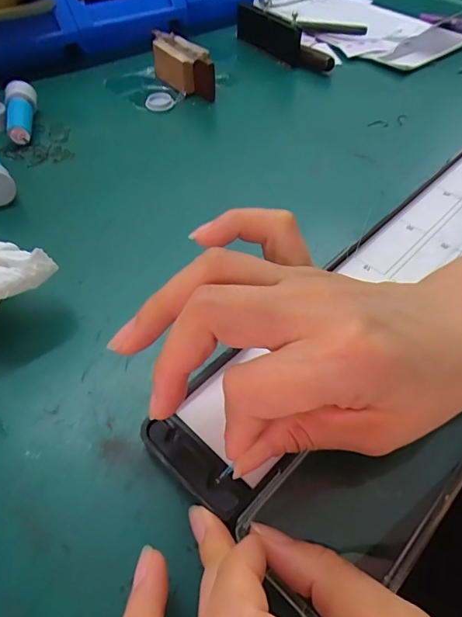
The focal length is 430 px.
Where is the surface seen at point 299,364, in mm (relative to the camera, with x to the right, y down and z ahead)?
(22, 18, 141)

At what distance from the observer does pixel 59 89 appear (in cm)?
40.0

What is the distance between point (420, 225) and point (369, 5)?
36.1 cm

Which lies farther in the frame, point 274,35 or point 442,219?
point 274,35

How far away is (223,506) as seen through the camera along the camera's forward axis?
167 millimetres

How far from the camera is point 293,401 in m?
0.14

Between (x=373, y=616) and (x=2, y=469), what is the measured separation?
0.15 meters

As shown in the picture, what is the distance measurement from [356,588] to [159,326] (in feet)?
0.36

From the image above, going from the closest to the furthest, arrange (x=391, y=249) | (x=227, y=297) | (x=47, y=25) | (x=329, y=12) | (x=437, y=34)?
(x=227, y=297) → (x=391, y=249) → (x=47, y=25) → (x=437, y=34) → (x=329, y=12)

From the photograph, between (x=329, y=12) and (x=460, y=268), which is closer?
(x=460, y=268)

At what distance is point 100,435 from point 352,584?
116mm

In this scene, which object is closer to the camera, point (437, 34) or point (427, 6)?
point (437, 34)

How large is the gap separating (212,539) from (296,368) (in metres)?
0.07

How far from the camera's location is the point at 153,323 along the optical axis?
6.46 inches

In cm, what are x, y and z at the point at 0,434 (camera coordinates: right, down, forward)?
(-10.3, 5.6, 19.3)

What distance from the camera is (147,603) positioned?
0.446 feet

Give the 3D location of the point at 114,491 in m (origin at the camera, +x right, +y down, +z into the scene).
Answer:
(-0.048, 0.076, 0.179)

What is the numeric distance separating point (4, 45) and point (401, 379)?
0.46 meters

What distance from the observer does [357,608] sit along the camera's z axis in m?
0.14

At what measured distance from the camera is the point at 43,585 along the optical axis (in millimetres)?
158

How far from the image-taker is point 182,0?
44.5 centimetres

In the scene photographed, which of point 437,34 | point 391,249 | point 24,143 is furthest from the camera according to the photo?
point 437,34

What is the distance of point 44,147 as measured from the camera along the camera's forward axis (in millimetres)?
339
